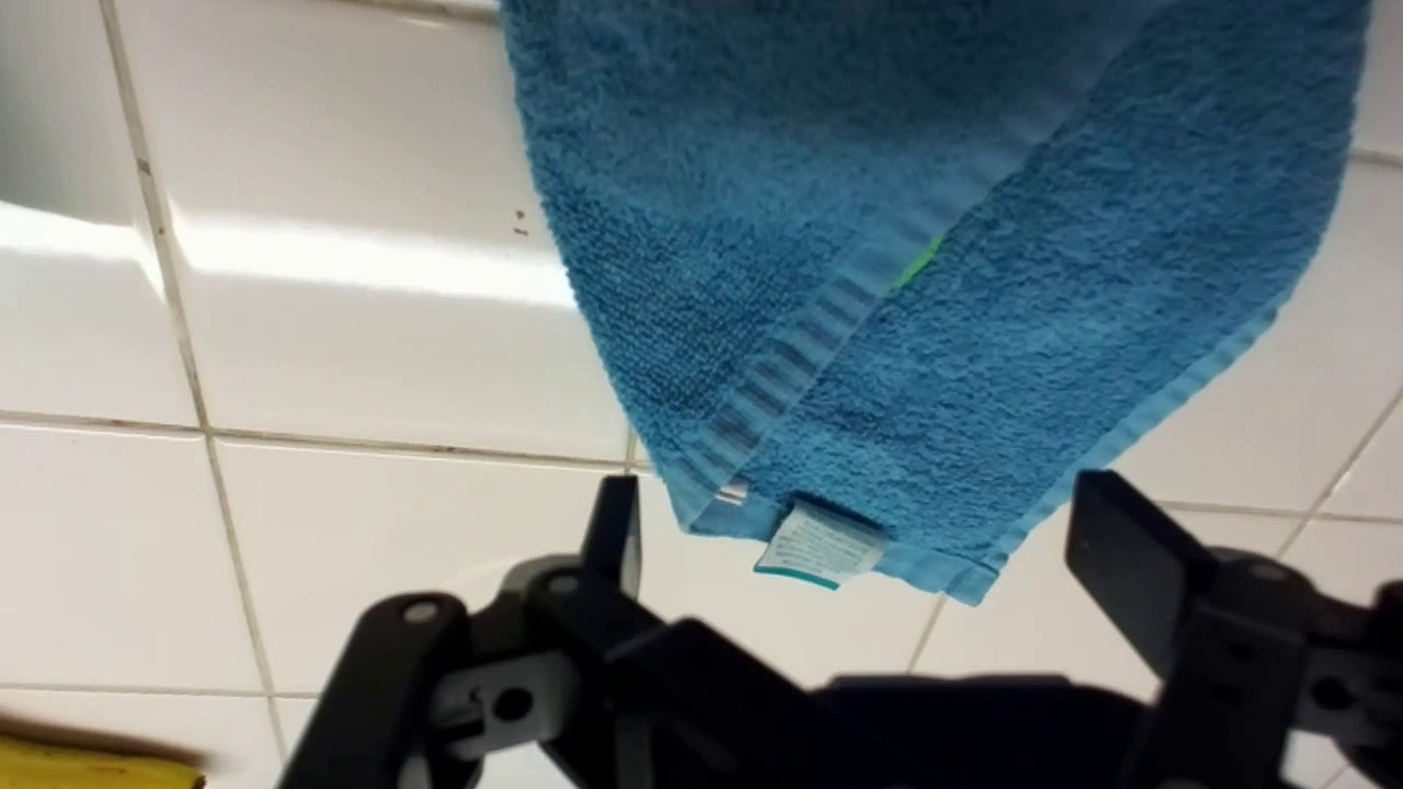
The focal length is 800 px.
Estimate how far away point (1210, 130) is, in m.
0.175
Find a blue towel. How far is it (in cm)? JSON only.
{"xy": [937, 220], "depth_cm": 17.2}
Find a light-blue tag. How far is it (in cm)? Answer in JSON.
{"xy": [825, 549], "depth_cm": 24.0}
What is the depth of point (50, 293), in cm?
18.9
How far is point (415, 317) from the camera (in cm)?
19.9
